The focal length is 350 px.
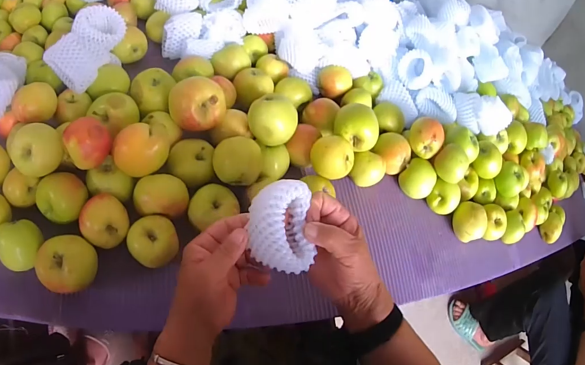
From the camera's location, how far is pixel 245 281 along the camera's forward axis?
0.35m

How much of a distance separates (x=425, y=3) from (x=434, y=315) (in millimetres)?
900

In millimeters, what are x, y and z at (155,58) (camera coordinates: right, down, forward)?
(-231, -221, 546)

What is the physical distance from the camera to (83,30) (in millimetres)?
397

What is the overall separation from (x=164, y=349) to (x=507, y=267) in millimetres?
663

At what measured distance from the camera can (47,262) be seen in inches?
11.66

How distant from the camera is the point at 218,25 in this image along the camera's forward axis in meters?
0.53

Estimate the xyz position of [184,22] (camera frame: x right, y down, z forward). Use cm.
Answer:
(-16.2, -26.0, 49.4)

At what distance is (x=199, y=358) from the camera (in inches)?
11.39

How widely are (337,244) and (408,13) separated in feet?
1.92

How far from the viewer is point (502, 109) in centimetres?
55.1

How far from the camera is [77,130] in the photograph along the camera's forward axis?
331 millimetres

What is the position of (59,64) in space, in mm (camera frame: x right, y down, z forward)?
(-299, -162, 364)

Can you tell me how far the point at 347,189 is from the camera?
0.55 m

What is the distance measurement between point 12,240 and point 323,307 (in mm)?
399

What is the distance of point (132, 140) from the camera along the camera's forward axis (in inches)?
14.42

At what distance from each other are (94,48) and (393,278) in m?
0.55
